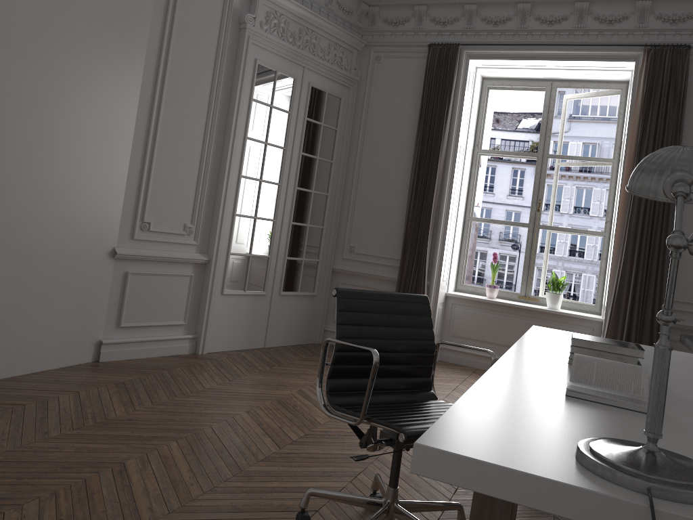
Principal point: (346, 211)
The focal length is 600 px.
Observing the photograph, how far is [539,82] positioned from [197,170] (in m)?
3.67

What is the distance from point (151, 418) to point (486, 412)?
2347mm

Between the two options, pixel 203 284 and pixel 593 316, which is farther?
pixel 593 316

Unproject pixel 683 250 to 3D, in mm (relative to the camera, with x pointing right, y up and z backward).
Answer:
(596, -68, -1057)

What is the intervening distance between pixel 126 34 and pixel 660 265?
14.9ft

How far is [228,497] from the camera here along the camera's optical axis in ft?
8.06

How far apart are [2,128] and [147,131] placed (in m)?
1.14

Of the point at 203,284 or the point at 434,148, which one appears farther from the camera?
the point at 434,148

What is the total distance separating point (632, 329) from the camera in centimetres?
502

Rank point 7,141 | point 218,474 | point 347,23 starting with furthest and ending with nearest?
point 347,23 > point 7,141 > point 218,474

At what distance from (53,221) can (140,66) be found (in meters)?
1.29

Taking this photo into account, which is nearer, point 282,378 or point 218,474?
point 218,474

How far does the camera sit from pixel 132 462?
104 inches

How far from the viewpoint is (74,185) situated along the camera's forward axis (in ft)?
12.8

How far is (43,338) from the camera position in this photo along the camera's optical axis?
3.82 meters

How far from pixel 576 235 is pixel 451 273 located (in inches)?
133

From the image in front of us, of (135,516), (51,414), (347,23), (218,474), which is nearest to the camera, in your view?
(135,516)

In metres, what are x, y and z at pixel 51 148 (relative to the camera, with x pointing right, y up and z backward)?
(-1.83, 0.39, -3.71)

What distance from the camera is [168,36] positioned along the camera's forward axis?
4.50m

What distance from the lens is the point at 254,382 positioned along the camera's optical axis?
4277 millimetres

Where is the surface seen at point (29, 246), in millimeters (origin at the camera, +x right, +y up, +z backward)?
(-1931, -215, -3643)

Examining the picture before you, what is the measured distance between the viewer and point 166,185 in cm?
459

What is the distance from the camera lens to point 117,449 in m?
2.78
